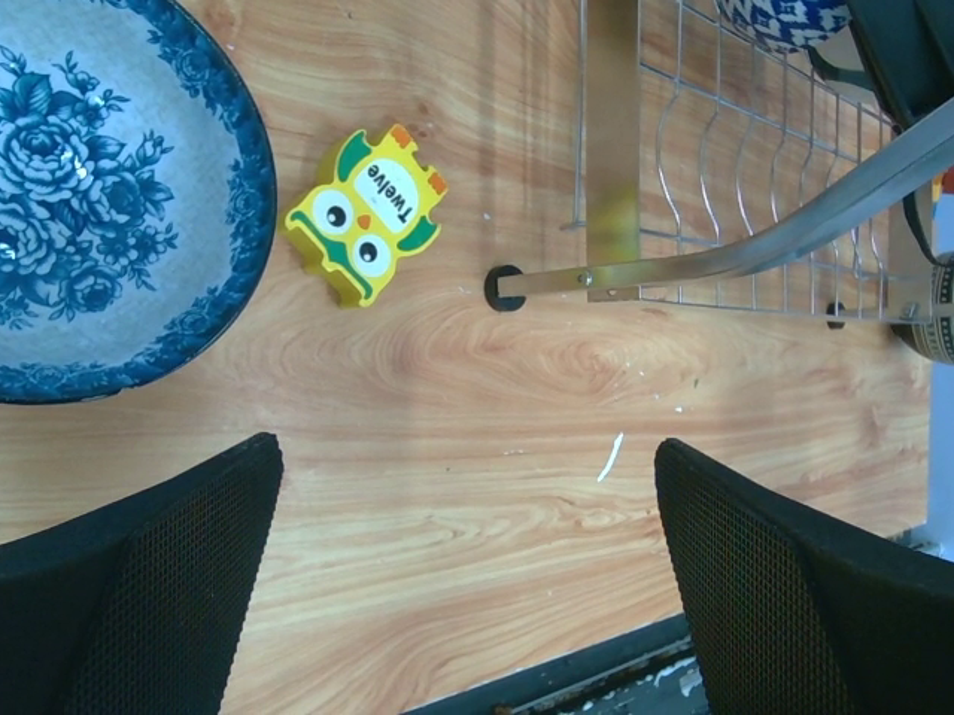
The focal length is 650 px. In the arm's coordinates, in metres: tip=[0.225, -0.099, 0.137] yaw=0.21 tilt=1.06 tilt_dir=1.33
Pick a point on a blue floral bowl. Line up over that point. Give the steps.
Blue floral bowl: pixel (49, 194)
Going straight down, the gripper lands at: (264, 416)
Offset right in the image ≈ -0.076 m
Offset up in the image ≈ 0.071 m
Image right, in the arm's axes = (cos(yaw), sin(yaw)) = (cos(0.21), sin(0.21)) = (0.978, 0.208)
Image up, in the arm's axes = (-sin(yaw), cos(yaw)) = (-0.208, 0.978)
Move = offset right · image right + offset up · image up = -0.076 · (0.978, 0.208) + 0.071 · (-0.208, 0.978) = (-0.089, 0.054) m
Target = tip + move = (0.225, -0.099) + (-0.089, 0.054) = (0.136, -0.045) m
Distance to move = √((-0.089)² + 0.054²) = 0.104 m
Lined up before moving (within 0.02 m)? 0.104 ≥ 0.02, so no
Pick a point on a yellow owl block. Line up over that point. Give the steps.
Yellow owl block: pixel (357, 227)
Going straight down, the gripper lands at: (264, 416)
Offset right in the image ≈ 0.027 m
Offset up in the image ≈ 0.076 m
Image right, in the arm's axes = (cos(yaw), sin(yaw)) = (cos(0.21), sin(0.21)) = (0.978, 0.208)
Image up, in the arm's axes = (-sin(yaw), cos(yaw)) = (-0.208, 0.978)
Move = offset right · image right + offset up · image up = 0.027 · (0.978, 0.208) + 0.076 · (-0.208, 0.978) = (0.011, 0.080) m
Target = tip + move = (0.225, -0.099) + (0.011, 0.080) = (0.236, -0.019) m
Distance to move = √(0.011² + 0.080²) = 0.081 m
Lined up before moving (within 0.02 m)? 0.081 ≥ 0.02, so no
